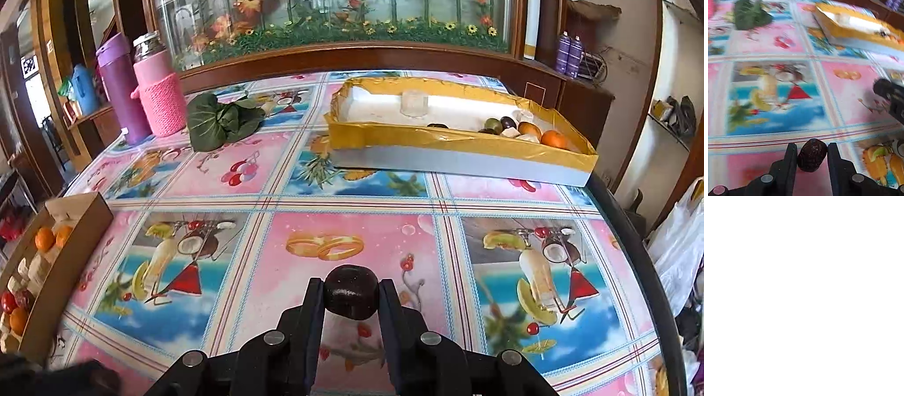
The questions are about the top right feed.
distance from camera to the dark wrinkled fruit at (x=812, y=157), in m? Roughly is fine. 0.12 meters.
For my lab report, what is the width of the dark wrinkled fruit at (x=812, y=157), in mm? 20 millimeters.
